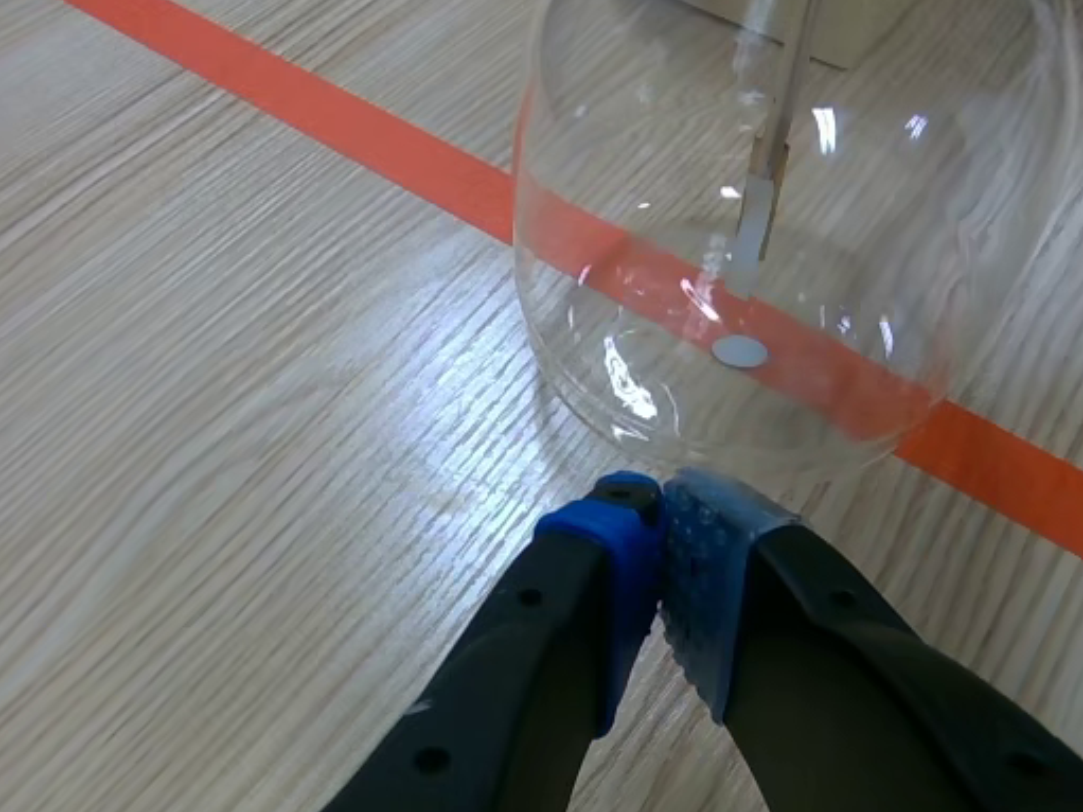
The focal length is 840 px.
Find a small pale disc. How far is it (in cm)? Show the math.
Pixel: (738, 350)
Edge pixels: (713, 351), (768, 351)
Size in pixels = 768 - 713 = 55 px
Real size ~ 1.2 cm
Depth = focal length * real size / size in pixels = 840 * 1.2 / 55 = 18.3 cm
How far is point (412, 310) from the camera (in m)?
0.20
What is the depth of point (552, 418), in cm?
18.1
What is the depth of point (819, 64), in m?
0.24
